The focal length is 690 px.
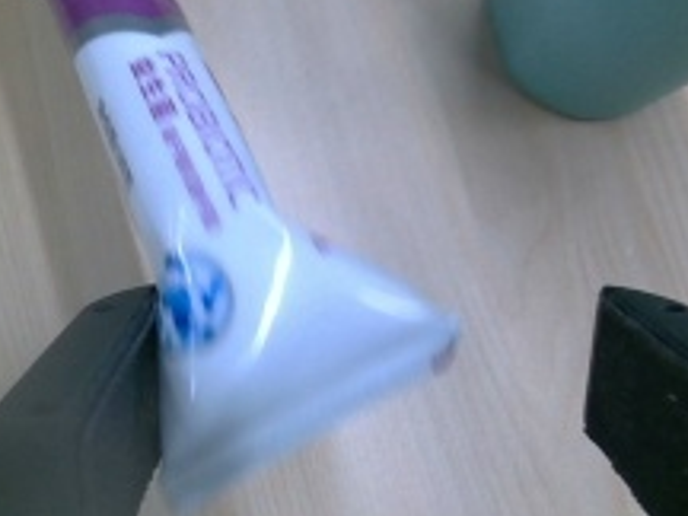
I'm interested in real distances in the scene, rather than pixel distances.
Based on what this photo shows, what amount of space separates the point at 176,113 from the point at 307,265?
3.5 centimetres

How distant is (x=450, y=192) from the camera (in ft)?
0.728

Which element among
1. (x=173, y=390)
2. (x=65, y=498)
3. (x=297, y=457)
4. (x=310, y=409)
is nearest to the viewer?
(x=65, y=498)

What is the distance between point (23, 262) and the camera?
0.194 meters

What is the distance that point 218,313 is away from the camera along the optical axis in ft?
0.320

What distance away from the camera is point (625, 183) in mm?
234

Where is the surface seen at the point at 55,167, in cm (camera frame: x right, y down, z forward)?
(-8.6, -2.7, 20.3)

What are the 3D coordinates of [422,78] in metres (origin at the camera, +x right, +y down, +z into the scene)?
(0.025, -0.059, 0.230)

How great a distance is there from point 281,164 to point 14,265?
84 millimetres

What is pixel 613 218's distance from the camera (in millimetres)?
230

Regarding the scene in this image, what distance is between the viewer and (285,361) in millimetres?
109

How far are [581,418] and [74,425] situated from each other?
0.587 ft

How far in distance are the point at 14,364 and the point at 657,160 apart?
0.699ft

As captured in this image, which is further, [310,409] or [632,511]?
[632,511]

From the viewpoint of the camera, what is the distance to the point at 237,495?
189mm

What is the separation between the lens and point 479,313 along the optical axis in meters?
0.213

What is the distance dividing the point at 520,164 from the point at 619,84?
0.037 m

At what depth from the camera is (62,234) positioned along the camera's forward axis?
0.198m

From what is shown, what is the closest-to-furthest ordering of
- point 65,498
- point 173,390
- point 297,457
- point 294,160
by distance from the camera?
point 65,498 → point 173,390 → point 297,457 → point 294,160

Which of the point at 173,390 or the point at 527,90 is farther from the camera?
the point at 527,90

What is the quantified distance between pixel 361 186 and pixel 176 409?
0.456 feet

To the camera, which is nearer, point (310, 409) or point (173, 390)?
point (173, 390)

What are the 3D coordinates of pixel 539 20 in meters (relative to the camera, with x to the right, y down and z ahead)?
(0.057, -0.069, 0.207)
